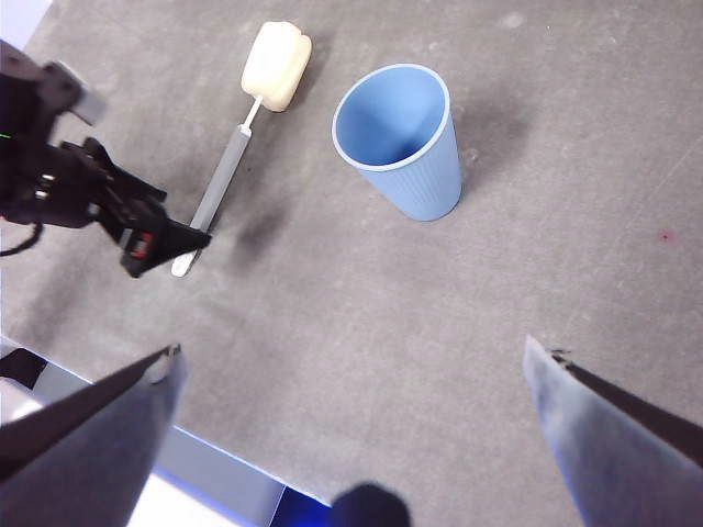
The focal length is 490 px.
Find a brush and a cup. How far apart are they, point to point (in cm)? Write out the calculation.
Brush: at (236, 154), depth: about 50.4 cm
Cup: at (400, 142), depth: about 40.8 cm
Offset across the image: about 15.9 cm
Depth offset = 50.4 - 40.8 = 9.6 cm
Total distance = sqrt(offset across the image^2 + depth offset^2) = sqrt(15.9^2 + 9.6^2) = 18.6 cm
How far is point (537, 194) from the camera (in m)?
0.383
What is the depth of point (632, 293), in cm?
33.4
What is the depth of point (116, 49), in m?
0.672
